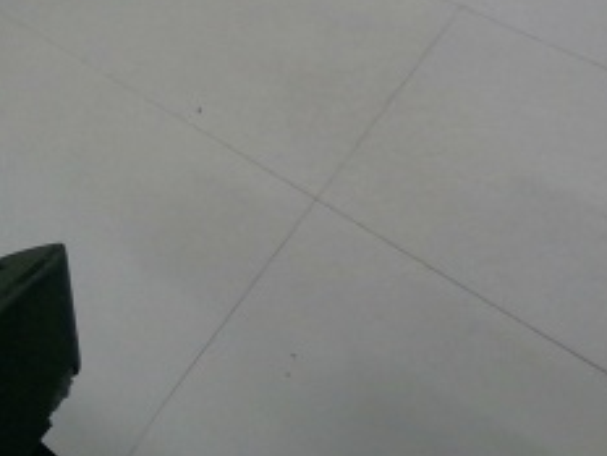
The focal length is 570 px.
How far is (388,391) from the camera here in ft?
0.53

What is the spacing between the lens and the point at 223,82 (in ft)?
0.69

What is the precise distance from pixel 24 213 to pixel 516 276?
0.541 ft

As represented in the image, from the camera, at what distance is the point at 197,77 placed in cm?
21.2

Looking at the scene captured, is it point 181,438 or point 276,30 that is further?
point 276,30

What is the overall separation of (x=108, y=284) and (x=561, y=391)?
5.52 inches

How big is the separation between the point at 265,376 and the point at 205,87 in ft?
0.35

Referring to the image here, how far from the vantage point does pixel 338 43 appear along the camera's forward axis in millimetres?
210

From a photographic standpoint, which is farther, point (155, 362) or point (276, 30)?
point (276, 30)

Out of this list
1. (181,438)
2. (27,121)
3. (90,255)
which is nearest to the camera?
(181,438)

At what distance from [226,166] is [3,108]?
94 mm

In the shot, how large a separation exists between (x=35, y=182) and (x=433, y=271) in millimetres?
142

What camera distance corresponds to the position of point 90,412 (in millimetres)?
169

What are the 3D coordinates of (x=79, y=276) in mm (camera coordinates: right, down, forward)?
(-74, 16, 187)

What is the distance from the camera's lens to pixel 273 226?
185 mm

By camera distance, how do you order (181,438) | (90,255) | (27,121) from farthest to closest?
(27,121)
(90,255)
(181,438)

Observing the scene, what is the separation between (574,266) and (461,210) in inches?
1.44

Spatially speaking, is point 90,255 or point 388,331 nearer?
point 388,331

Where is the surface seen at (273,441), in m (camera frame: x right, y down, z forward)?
(-0.009, 0.061, 0.160)

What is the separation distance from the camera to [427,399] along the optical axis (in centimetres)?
16.0

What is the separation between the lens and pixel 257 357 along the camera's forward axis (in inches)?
6.69

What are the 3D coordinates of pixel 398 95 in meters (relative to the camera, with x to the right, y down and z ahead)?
(0.033, -0.046, 0.198)

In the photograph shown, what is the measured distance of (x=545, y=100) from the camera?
0.19m
